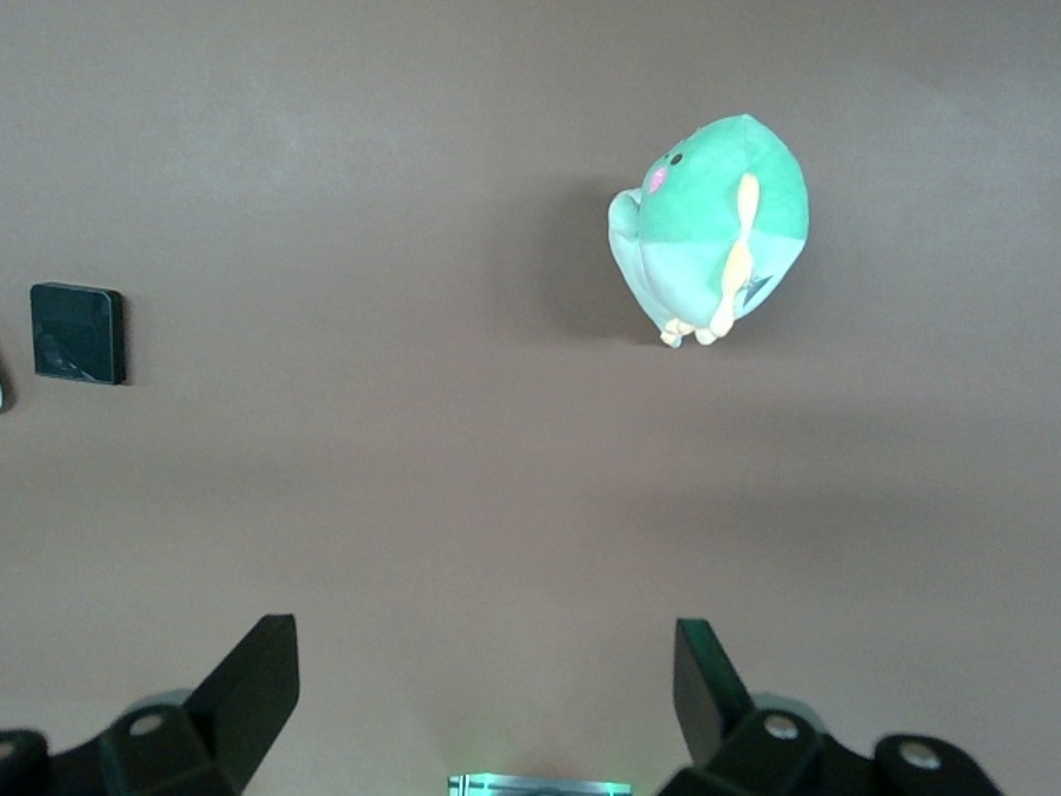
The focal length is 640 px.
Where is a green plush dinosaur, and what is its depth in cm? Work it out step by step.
Location: (705, 239)
Edge pixels: (655, 164), (768, 293)
Size in the image = sqrt((768 - 655)^2 + (293 - 164)^2) = 171 px
Actual size: about 10.5 cm
Depth = focal length * actual size / size in the image = 640 * 10.5 / 171 = 39.3 cm
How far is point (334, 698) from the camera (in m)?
0.656
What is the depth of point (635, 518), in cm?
60.2
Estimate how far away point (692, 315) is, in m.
0.415
